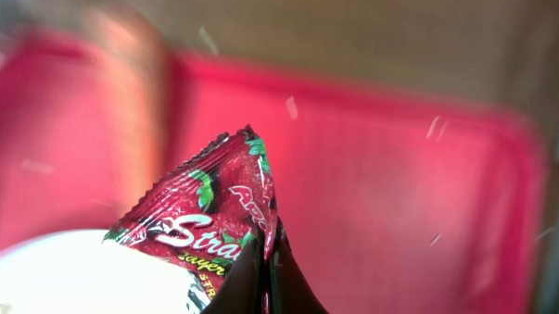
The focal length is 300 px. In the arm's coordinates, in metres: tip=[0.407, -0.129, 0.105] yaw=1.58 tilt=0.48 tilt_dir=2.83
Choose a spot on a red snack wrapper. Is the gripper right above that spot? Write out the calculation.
Red snack wrapper: pixel (214, 211)
Spot straight below the gripper: (240, 194)
Offset right in the picture ≈ -0.016 m
Offset up in the picture ≈ 0.011 m, after correcting for the viewing angle (in raw pixels, the point is below the landing spot)
Picture right, in the arm's axes = (cos(yaw), sin(yaw)) = (cos(1.58), sin(1.58)) = (-0.009, 1.000)
Picture up, in the arm's axes = (-sin(yaw), cos(yaw)) = (-1.000, -0.009)
Move = offset right × picture right + offset up × picture up = -0.016 × (-0.009, 1.000) + 0.011 × (-1.000, -0.009) = (-0.011, -0.016) m
Target = tip + move = (0.407, -0.129) + (-0.011, -0.016) = (0.396, -0.145) m
Distance to move = √((-0.011)² + (-0.016)²) = 0.019 m
Lined up (within 0.02 m)? 0.019 < 0.02, so yes
